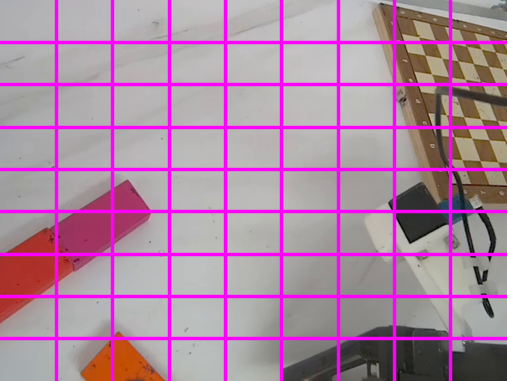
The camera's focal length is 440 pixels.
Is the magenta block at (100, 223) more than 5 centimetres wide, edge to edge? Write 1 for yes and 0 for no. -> 0
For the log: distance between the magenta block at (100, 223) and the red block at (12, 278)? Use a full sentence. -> The actual distance between the magenta block at (100, 223) and the red block at (12, 278) is close to 5.8 centimetres.
